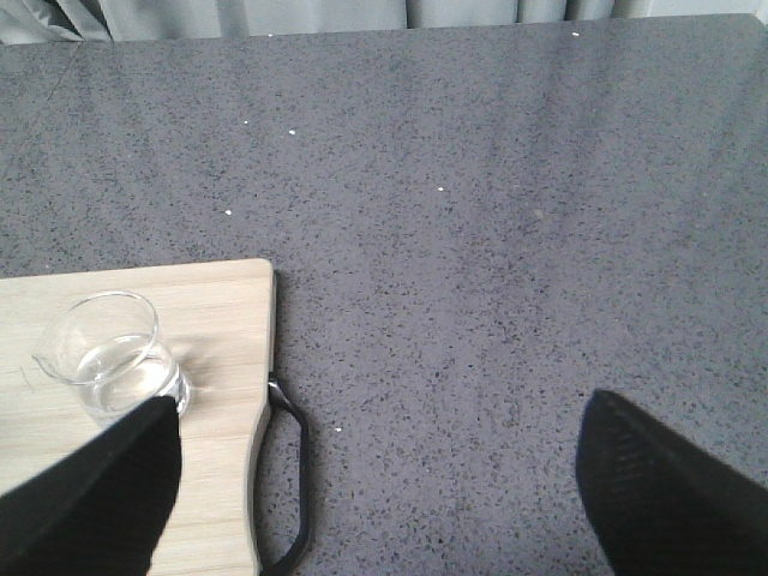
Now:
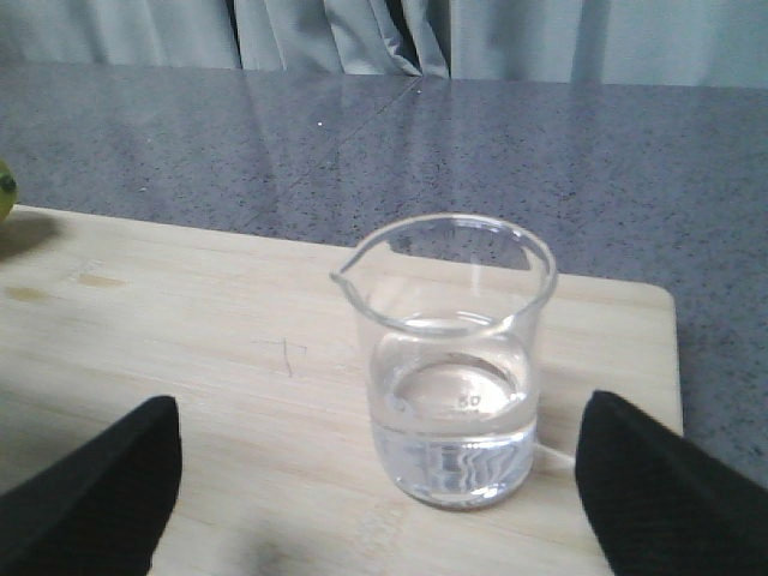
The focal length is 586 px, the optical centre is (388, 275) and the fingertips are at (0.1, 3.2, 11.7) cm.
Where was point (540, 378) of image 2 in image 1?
[192, 347]
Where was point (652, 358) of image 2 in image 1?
[255, 313]
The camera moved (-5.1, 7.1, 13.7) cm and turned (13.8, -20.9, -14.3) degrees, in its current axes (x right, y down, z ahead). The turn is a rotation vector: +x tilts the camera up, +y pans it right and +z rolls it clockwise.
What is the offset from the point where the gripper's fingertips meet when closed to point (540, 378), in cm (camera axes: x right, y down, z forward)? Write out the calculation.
In image 1: (192, 347)
Lens distortion: small
Without the rotation = (192, 347) rotated by (-13.8, 20.9, 14.3) degrees = (378, 464)
Disparity in x = 378 - 540 = -162 px
Pixels from centre = 378 - 388 = -10 px
Depth = (focal length * move right - pixels from centre * move ahead) / disparity = (586 * (-5.1) - (-10) * 13.7) / (-162) = (-2988.6 - (-137)) / (-162) = -2851.6 / (-162) = 17.6 cm
Right of the camera = (x - centre x) * depth / focal length = (540 - 388) * 17.6 / 586 = 4.6 cm
Down from the camera = (y - centre y) * depth / focal length = (378 - 275) * 17.6 / 586 = 3.1 cm
From the fingertips = (right, down, depth) - fingertips = (4.6, 3.1, 17.6) - (0.1, 3.2, 11.7) = (4.5, -0.1, 5.9) cm
Is that point where the fingertips would close? no
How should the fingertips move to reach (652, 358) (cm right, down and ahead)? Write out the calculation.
In image 1: (255, 313)
Lens distortion: small
Without the rotation = (255, 313) rotated by (-13.8, 20.9, 14.3) degrees = (446, 449)
Disparity in x = 446 - 652 = -206 px
Pixels from centre = 446 - 388 = 58 px
Depth = (focal length * move right - pixels from centre * move ahead) / disparity = (586 * (-5.1) - 58 * 13.7) / (-206) = (-2988.6 - 794.6) / (-206) = -3783.2 / (-206) = 18.4 cm
Right of the camera = (x - centre x) * depth / focal length = (652 - 388) * 18.4 / 586 = 8.3 cm
Down from the camera = (y - centre y) * depth / focal length = (358 - 275) * 18.4 / 586 = 2.6 cm
From the fingertips = (right, down, depth) - fingertips = (8.3, 2.6, 18.4) - (0.1, 3.2, 11.7) = (8.2, -0.6, 6.7) cm
Is that point where the fingertips would close? no
